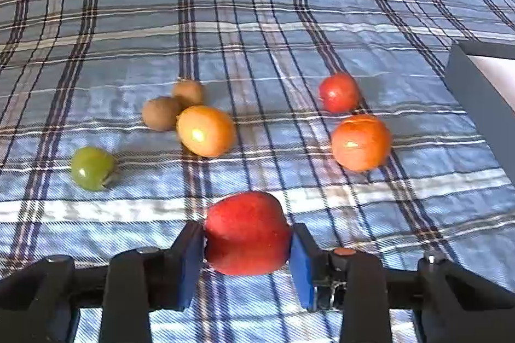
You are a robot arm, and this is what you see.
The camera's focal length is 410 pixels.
[request] For the red fruit @ 246,227, is its width over 20 mm? Return JSON.
[reply] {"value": true}
[request] Straight-line distance, the red fruit @ 246,227 to the blue plaid cloth @ 29,76? Answer in millimetres. Return JSON.
[reply] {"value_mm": 292}
[request] I want the one farther from the camera, the red fruit @ 246,227 or the blue plaid cloth @ 29,76. Return JSON.
[reply] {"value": "blue plaid cloth"}
